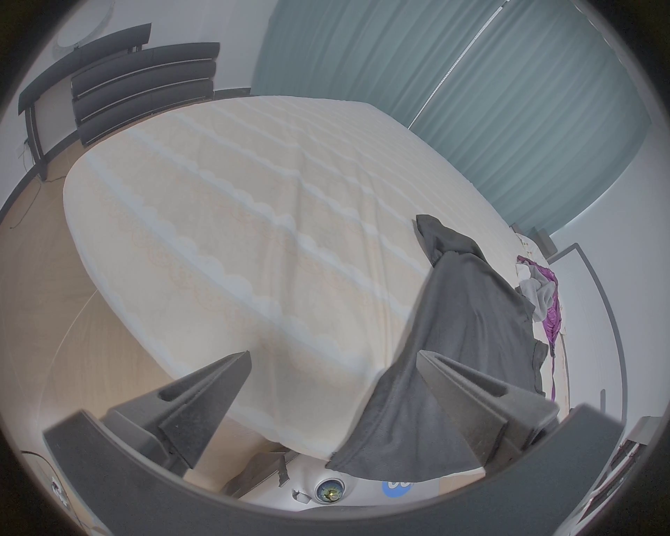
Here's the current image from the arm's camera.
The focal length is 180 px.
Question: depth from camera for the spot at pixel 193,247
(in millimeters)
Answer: I'd say 127 mm.

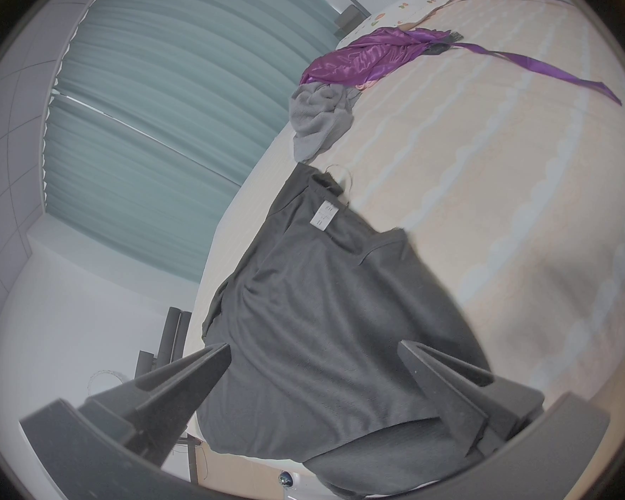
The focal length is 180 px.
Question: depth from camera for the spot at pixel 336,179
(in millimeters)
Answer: I'd say 280 mm.

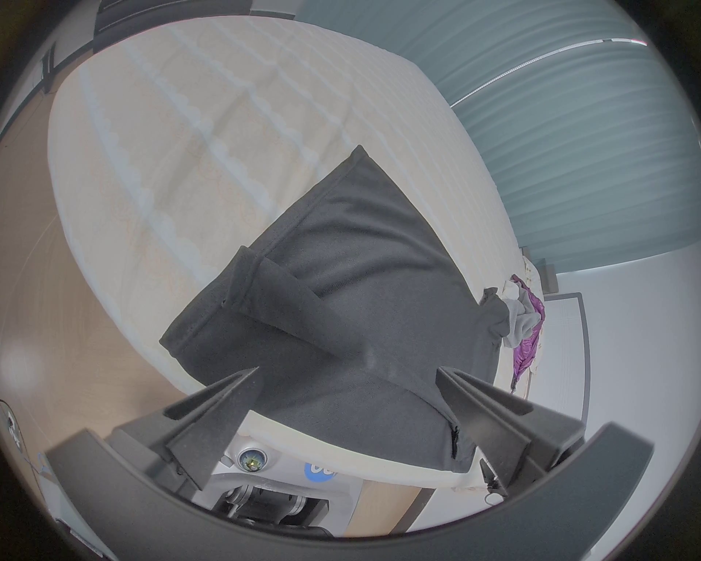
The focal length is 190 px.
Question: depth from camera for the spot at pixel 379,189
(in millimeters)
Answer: I'd say 230 mm.

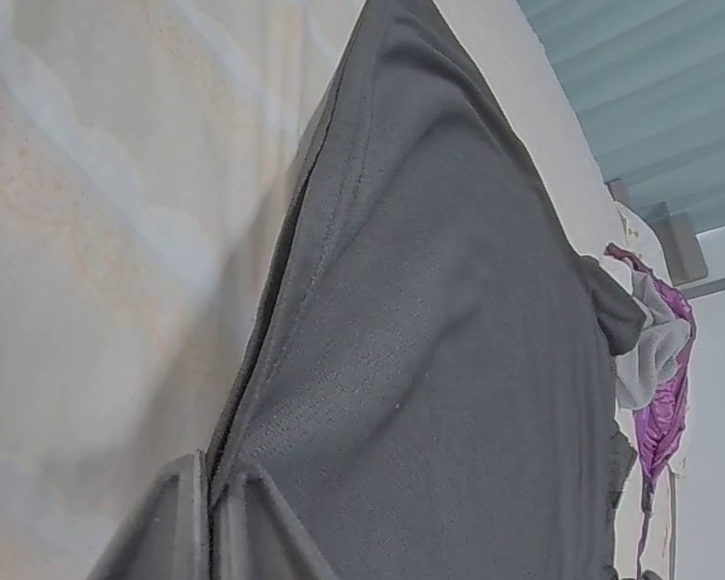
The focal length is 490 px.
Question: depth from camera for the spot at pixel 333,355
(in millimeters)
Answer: I'd say 165 mm.

